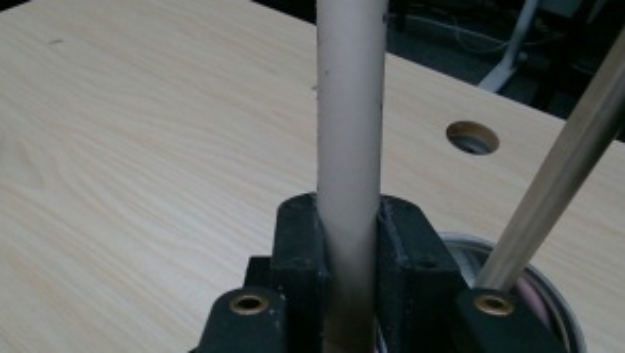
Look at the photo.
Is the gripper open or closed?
It looks closed around a pale rod.
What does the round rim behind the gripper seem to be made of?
It seems to be made of shiny metal.
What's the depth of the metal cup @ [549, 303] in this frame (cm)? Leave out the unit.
30.3
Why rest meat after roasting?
To help it keep its juices
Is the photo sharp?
No, it looks rather soft and a bit blurry.
